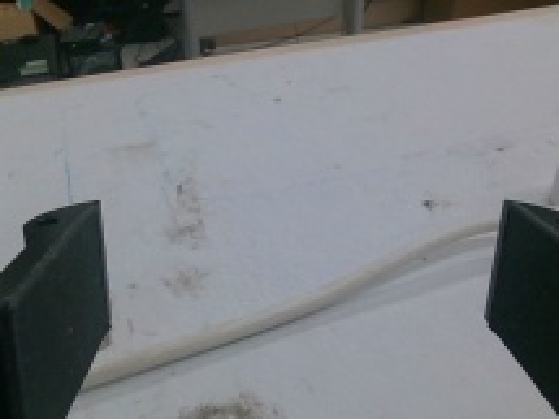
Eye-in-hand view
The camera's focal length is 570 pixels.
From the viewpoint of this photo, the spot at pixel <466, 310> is 221 millimetres away.
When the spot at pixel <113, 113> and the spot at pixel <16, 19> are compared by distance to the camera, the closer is the spot at pixel <113, 113>.
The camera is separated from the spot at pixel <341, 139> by 346 millimetres.
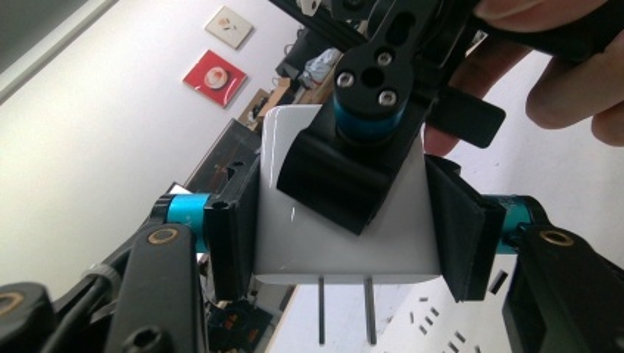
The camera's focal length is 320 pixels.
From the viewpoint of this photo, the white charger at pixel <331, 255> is 83 millimetres away.
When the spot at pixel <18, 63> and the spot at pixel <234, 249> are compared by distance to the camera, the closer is the spot at pixel <234, 249>.
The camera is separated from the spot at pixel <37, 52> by 2807 millimetres.
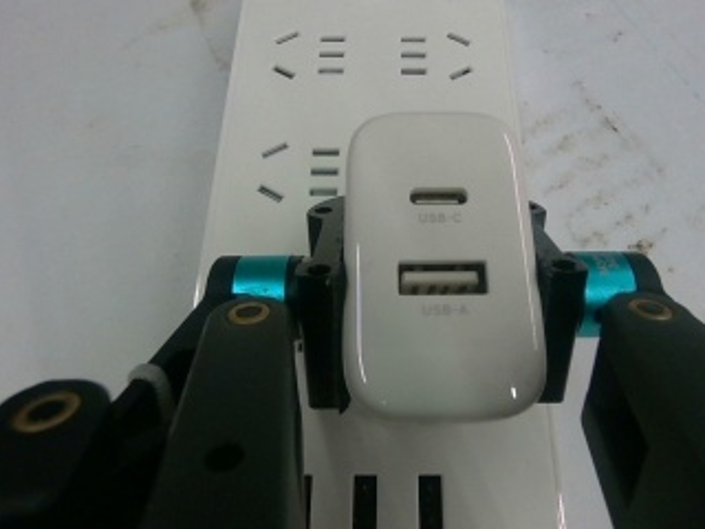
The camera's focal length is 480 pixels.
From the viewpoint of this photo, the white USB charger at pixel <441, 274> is 90 millimetres away.
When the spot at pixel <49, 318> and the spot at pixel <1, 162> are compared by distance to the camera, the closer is the spot at pixel <49, 318>.
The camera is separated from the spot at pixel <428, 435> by 106 millimetres.
